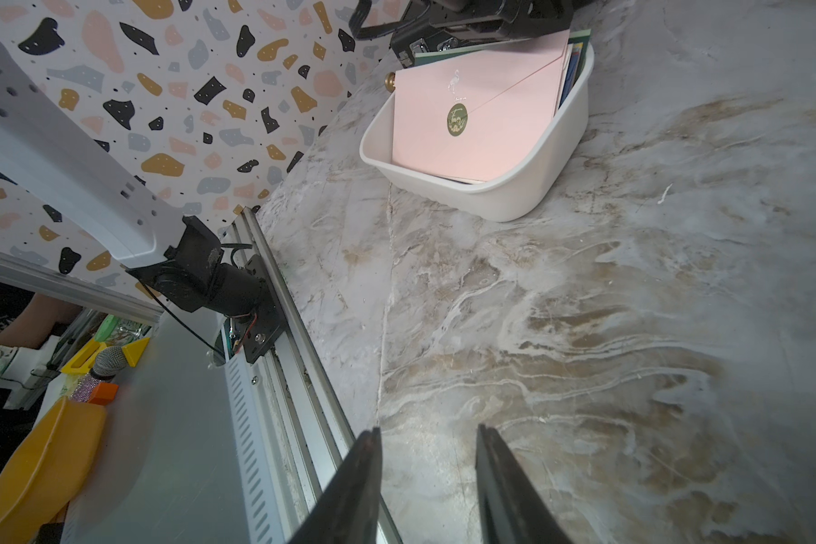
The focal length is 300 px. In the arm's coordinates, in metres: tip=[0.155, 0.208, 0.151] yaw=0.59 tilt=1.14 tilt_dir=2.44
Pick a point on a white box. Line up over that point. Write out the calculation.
White box: at (503, 199)
Where the gripper would land: (540, 470)
Error right in the image ≈ 0.015 m (measured in the arm's xy plane; from this camera angle, the point appears left of the landing spot)
Error up in the image ≈ 0.175 m
Image right, in the arm's axes = (cos(yaw), sin(yaw)) = (cos(0.59), sin(0.59)) = (0.831, 0.556)
Image up, in the arm's axes = (-sin(yaw), cos(yaw)) = (-0.556, 0.831)
Move = error right × image right + error up × image up = 0.015 × (0.831, 0.556) + 0.175 × (-0.556, 0.831) = (-0.085, 0.154) m
New position = tip + move = (0.155, 0.208) + (-0.085, 0.154) = (0.070, 0.362) m
Length of the move = √((-0.085)² + 0.154²) = 0.176 m
Already lined up (within 0.02 m)? 0.176 ≥ 0.02, so no
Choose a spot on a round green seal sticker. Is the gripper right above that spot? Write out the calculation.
Round green seal sticker: at (457, 116)
Where the gripper would land: (540, 470)
Error right in the image ≈ -0.015 m
Error up in the image ≈ 0.294 m
Image right, in the arm's axes = (cos(yaw), sin(yaw)) = (cos(0.59), sin(0.59)) = (0.831, 0.556)
Image up, in the arm's axes = (-sin(yaw), cos(yaw)) = (-0.556, 0.831)
Move = error right × image right + error up × image up = -0.015 × (0.831, 0.556) + 0.294 × (-0.556, 0.831) = (-0.176, 0.236) m
New position = tip + move = (0.155, 0.208) + (-0.176, 0.236) = (-0.021, 0.444) m
Length of the move = √((-0.176)² + 0.236²) = 0.294 m
Lined up (within 0.02 m)? 0.294 ≥ 0.02, so no
